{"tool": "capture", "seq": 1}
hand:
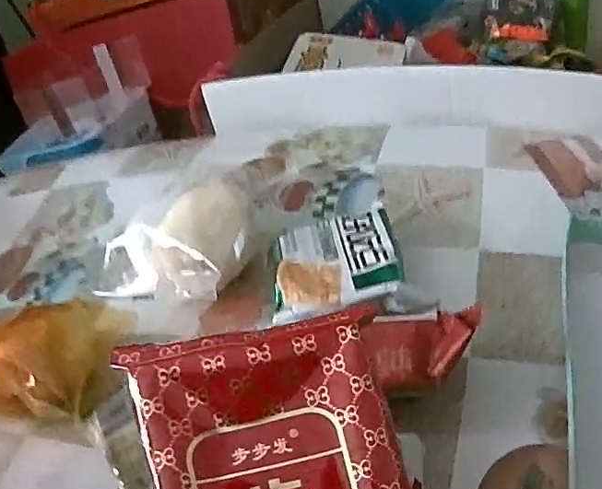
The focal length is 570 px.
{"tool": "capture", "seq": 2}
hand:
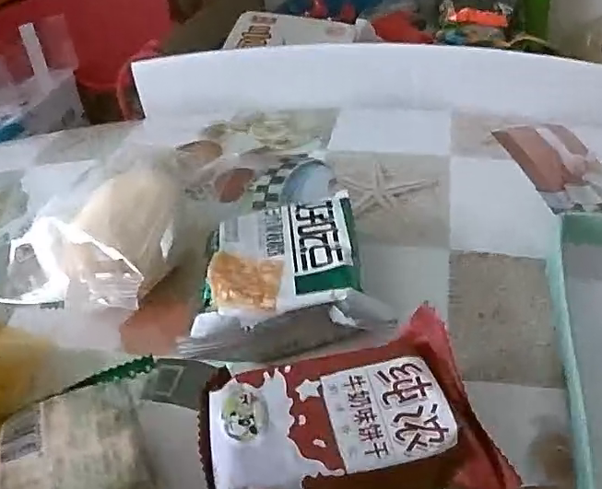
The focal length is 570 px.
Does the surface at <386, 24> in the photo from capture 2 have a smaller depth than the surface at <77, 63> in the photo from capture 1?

Yep.

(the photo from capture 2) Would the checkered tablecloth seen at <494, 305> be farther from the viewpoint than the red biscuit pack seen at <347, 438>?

Yep.

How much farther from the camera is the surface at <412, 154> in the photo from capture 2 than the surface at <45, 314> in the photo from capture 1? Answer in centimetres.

5.2 centimeters.

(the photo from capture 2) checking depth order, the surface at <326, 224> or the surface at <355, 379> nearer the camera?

The surface at <355, 379>.

